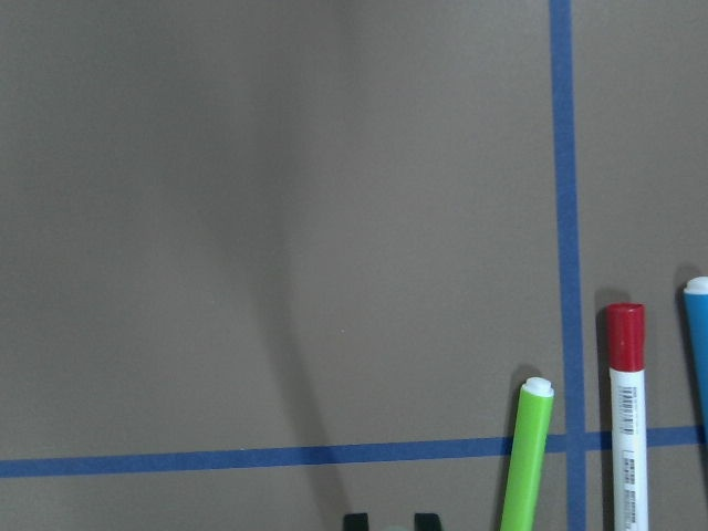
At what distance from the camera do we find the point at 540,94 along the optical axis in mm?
235

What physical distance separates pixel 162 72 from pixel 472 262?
0.560 ft

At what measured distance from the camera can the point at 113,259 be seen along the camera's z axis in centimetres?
25.1

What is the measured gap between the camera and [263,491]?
265 millimetres

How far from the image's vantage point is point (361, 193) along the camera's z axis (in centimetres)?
24.3

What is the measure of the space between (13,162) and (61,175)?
0.02 meters

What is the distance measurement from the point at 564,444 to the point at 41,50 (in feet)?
1.04

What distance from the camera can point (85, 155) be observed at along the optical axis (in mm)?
244

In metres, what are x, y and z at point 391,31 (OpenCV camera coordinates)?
(0.017, -0.107, 0.233)

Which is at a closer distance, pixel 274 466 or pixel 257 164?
pixel 257 164

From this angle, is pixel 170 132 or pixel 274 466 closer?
pixel 170 132

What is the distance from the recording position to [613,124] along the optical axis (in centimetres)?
23.6

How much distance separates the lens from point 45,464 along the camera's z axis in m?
0.27

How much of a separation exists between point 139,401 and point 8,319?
0.253ft

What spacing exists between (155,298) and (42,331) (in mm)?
61

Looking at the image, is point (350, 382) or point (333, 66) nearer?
point (333, 66)

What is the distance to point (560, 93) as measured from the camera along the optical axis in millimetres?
234

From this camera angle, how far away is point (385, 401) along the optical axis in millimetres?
257

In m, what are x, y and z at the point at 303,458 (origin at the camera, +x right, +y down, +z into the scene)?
(-0.026, 0.097, 0.262)

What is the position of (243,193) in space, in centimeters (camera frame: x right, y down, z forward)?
(-5.3, -3.6, 24.5)

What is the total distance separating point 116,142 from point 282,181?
81 millimetres
